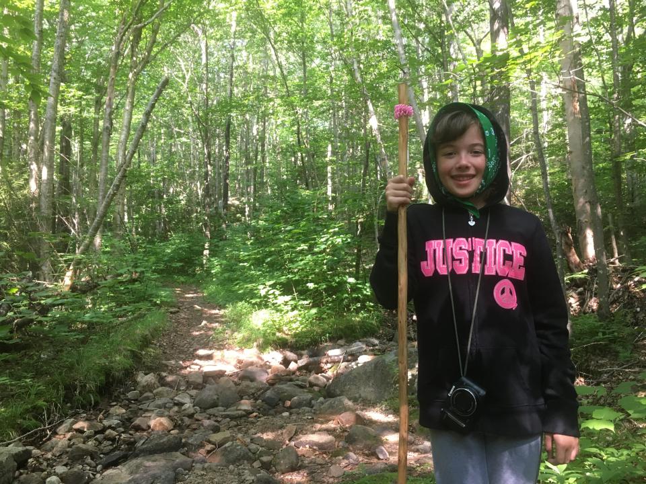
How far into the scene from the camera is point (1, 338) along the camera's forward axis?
491 cm

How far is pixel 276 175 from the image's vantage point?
21719mm

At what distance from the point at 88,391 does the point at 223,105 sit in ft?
44.4

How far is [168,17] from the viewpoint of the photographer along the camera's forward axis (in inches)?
446

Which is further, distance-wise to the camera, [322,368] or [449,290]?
[322,368]

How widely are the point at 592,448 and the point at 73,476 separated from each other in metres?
4.02

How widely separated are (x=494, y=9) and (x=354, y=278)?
18.4 feet

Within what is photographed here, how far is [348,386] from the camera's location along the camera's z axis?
5.96 meters

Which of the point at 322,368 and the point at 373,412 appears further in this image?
the point at 322,368

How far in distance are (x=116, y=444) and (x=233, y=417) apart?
136 centimetres

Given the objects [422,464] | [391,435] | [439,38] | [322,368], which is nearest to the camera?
[422,464]

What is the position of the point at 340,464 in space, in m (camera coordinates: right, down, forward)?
(0.17, 2.16, 4.08)

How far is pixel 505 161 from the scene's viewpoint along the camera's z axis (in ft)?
5.27

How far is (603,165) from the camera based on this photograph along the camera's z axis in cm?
1037

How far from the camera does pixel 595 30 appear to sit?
34.2ft

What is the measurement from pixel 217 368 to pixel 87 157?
75.0 ft

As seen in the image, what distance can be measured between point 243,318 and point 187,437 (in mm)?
4085

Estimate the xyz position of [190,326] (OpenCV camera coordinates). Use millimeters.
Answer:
(-2862, 1819, 9078)

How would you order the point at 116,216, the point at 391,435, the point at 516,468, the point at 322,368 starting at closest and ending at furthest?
the point at 516,468 < the point at 391,435 < the point at 322,368 < the point at 116,216

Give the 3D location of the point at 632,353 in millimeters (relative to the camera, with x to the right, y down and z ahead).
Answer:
(3928, 1412, 5344)

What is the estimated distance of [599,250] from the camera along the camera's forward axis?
20.5ft

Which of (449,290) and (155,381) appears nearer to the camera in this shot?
(449,290)

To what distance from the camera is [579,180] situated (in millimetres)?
6484
